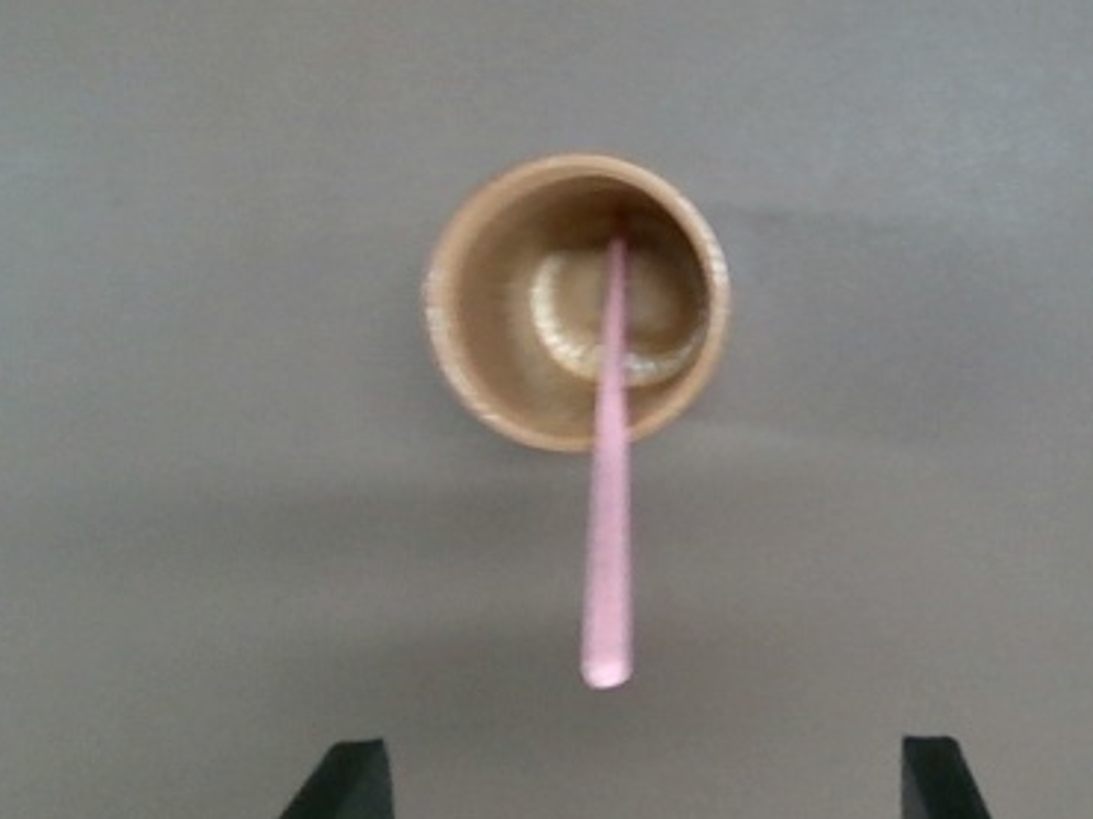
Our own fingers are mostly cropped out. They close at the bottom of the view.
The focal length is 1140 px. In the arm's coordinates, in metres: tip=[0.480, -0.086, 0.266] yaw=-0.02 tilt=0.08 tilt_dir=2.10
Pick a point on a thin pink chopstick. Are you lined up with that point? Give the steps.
Thin pink chopstick: pixel (611, 584)
Where the gripper would land: (716, 491)
Error right in the image ≈ -0.017 m
Error up in the image ≈ 0.007 m, after correcting for the viewing angle (in raw pixels, the point is below the landing spot)
Image right, in the arm's axes = (cos(yaw), sin(yaw)) = (cos(-0.02), sin(-0.02)) = (1.000, -0.020)
Image up, in the arm's axes = (-sin(yaw), cos(yaw)) = (0.020, 1.000)
Move = error right × image right + error up × image up = -0.017 × (1.000, -0.020) + 0.007 × (0.020, 1.000) = (-0.017, 0.007) m
Target = tip + move = (0.480, -0.086) + (-0.017, 0.007) = (0.463, -0.079) m
Length of the move = √((-0.017)² + 0.007²) = 0.018 m
Lined up (within 0.02 m)? 0.018 < 0.02, so yes
